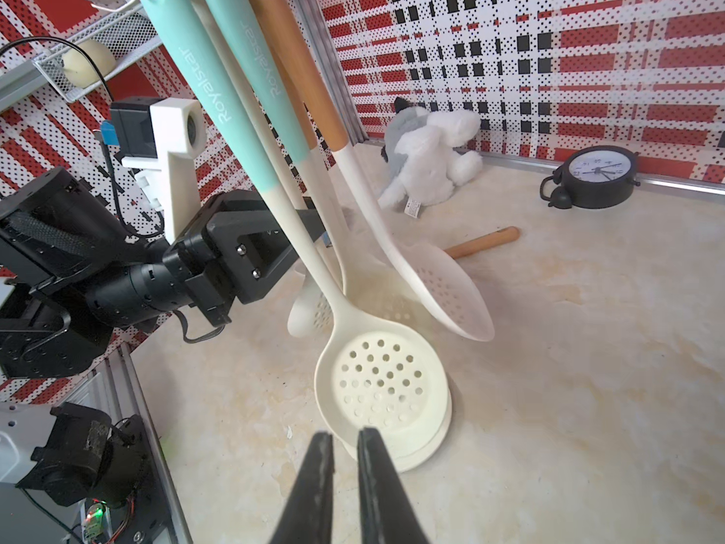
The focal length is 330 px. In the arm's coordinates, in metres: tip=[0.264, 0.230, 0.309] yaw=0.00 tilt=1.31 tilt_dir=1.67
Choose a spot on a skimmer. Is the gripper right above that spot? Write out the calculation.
Skimmer: pixel (382, 386)
Where the gripper would land: below the image
Offset right in the image ≈ -0.023 m
Offset up in the image ≈ 0.105 m
Image right, in the arm's axes = (cos(yaw), sin(yaw)) = (cos(0.00), sin(0.00)) = (1.000, 0.000)
Image up, in the arm's axes = (-sin(yaw), cos(yaw)) = (0.000, 1.000)
Move = offset right * image right + offset up * image up = -0.023 * (1.000, 0.000) + 0.105 * (0.000, 1.000) = (-0.023, 0.105) m
Target = tip + move = (0.264, 0.230) + (-0.023, 0.105) = (0.241, 0.335) m
Distance to move = sqrt((-0.023)^2 + 0.105^2) = 0.107 m
Lined up (within 0.02 m)? 0.107 >= 0.02, so no
